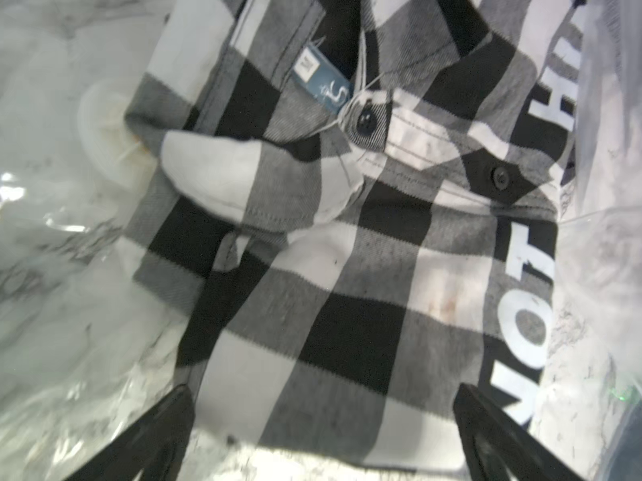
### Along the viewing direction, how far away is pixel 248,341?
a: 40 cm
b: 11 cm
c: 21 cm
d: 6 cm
b

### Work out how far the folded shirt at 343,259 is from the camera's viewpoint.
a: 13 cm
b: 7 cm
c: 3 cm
a

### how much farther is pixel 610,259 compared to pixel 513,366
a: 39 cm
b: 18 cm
b

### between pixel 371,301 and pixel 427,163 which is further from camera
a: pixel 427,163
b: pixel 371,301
a

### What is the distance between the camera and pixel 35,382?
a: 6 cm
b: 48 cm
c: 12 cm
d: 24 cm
c

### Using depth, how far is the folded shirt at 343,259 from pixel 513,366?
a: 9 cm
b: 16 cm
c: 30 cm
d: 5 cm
a

